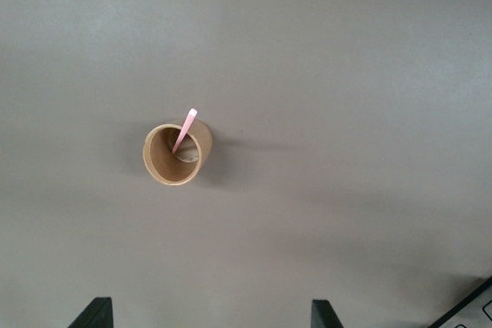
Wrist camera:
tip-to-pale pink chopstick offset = left: 0.03 metres, up: 0.11 metres and forward: 0.20 metres
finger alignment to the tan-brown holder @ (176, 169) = left: 0.08 metres and up: 0.04 metres
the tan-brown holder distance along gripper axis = 0.35 metres
